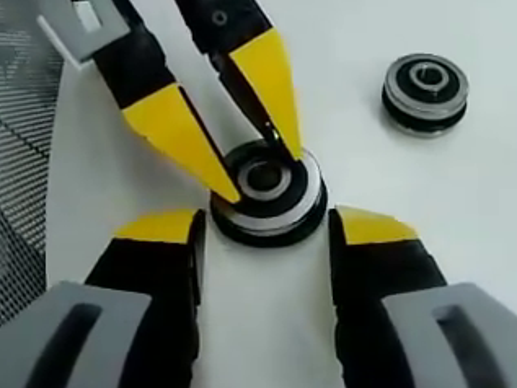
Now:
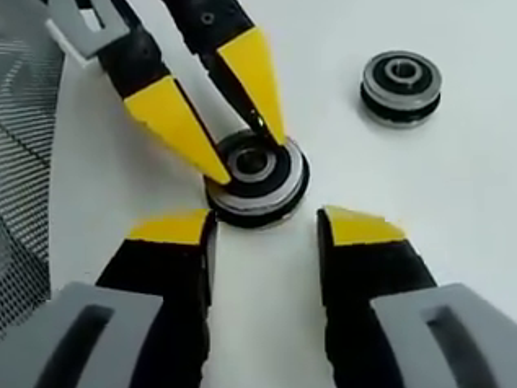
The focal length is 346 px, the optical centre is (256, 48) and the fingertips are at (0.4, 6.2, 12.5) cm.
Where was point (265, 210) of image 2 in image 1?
[279, 230]
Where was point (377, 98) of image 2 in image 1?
[400, 105]
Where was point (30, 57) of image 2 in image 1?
[33, 49]
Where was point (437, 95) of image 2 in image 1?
[464, 104]
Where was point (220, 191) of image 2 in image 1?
[229, 209]
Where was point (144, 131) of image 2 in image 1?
[144, 144]
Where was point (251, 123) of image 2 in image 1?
[265, 134]
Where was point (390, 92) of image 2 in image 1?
[414, 99]
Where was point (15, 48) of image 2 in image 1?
[18, 39]
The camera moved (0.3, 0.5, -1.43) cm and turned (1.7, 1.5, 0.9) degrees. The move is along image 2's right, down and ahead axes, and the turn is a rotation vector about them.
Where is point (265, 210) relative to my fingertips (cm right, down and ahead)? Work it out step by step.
Match in image 1: (279, 230)
Lens distortion: too large to triangulate
Estimated depth ≈ 12.4 cm
Right of the camera ≈ 0.3 cm
Down from the camera ≈ 6.3 cm
Offset = (right, down, depth) − fingertips = (0.3, 6.3, 12.4) − (0.4, 6.2, 12.5) = (-0.1, 0.1, -0.1) cm
Would closing now pinch that exact spot? yes
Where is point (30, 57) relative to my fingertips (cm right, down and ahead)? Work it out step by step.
Match in image 1: (33, 49)
Lens distortion: too large to triangulate
Estimated depth ≈ 25.0 cm
Right of the camera ≈ -19.4 cm
Down from the camera ≈ 0.8 cm
Offset = (right, down, depth) − fingertips = (-19.4, 0.8, 25.0) − (0.4, 6.2, 12.5) = (-19.8, -5.4, 12.5) cm
Would closing now pinch that exact spot? no
